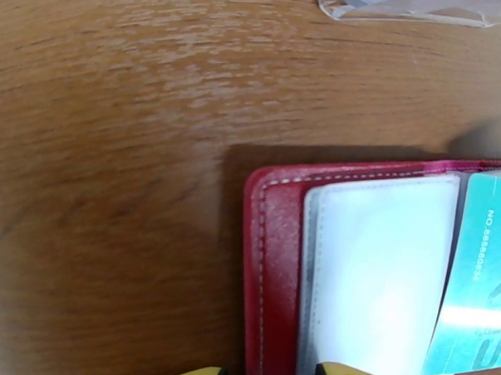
Laying a cloth over one half of the frame, right or left, which half leaves the teal credit card at (496,270) uncovered?
Answer: left
If the gripper shifted slightly right, as seen from its camera, would its distance to the teal credit card at (496,270) become larger or smaller?
Answer: smaller
